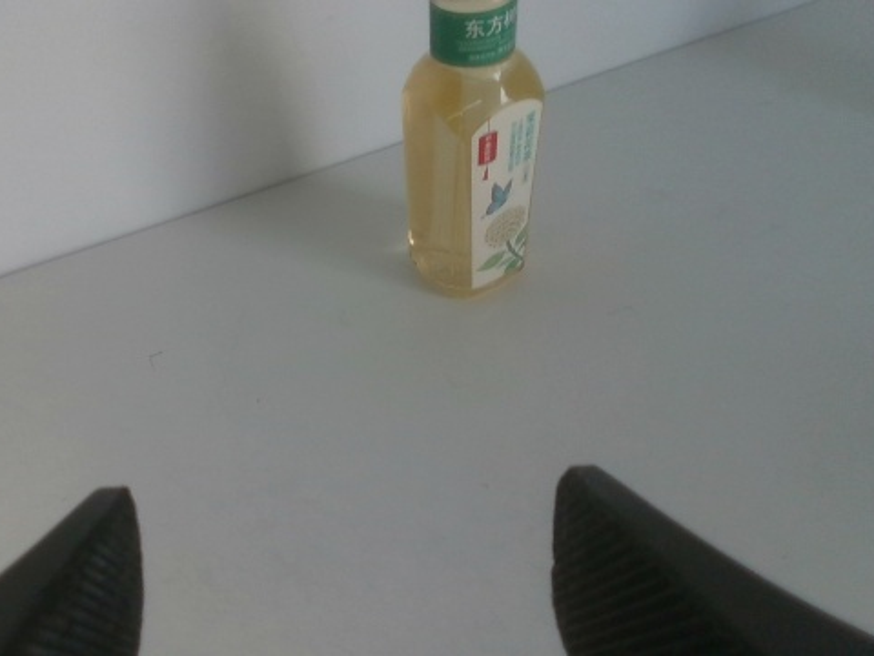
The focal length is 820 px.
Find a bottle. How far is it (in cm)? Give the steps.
Location: (474, 92)
Opposite edges: (405, 148), (536, 148)
Span in the image = 536 - 405 = 131 px
Physical span ≈ 6.7 cm
Depth = focal length × physical span / span in the image = 820 × 6.7 / 131 = 41.9 cm
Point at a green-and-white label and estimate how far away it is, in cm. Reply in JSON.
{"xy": [505, 135], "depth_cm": 40.9}
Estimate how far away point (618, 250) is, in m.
0.518
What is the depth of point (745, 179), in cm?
54.7
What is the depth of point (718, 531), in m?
0.381
